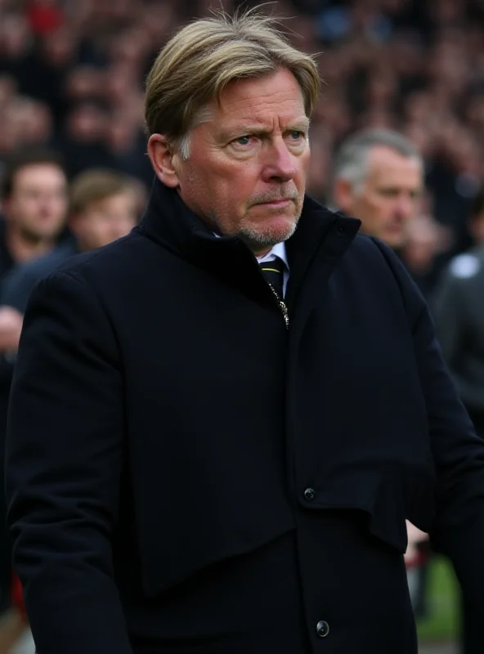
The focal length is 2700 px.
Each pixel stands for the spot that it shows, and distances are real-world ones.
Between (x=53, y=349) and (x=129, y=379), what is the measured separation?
0.46ft

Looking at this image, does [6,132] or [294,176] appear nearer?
[294,176]

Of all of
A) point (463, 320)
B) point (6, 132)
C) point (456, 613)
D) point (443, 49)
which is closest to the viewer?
point (463, 320)

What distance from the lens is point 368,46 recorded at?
88.7 feet

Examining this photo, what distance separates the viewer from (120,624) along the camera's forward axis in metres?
4.37

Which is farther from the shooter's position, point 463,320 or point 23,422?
point 463,320

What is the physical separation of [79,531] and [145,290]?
0.54m

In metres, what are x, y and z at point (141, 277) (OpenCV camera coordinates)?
(-0.18, -0.09, 4.79)

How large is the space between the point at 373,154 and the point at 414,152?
0.70ft

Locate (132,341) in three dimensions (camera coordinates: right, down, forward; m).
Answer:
(-0.19, 0.02, 4.62)

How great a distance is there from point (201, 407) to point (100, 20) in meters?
19.3

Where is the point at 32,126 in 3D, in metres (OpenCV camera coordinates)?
(-1.40, -1.34, 18.08)

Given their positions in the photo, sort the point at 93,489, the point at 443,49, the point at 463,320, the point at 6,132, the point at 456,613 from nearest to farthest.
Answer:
the point at 93,489, the point at 463,320, the point at 456,613, the point at 6,132, the point at 443,49

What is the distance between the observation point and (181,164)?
4.94 m

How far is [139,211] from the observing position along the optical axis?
48.2 feet

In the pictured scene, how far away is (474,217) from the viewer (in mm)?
13016

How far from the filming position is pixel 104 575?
441 cm

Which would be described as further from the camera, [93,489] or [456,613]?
[456,613]

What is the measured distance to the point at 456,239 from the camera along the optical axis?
20328mm

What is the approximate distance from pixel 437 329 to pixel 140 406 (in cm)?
620

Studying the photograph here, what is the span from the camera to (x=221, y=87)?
15.3ft

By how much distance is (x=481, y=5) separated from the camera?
1234 inches

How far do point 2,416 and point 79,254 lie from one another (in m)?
5.09
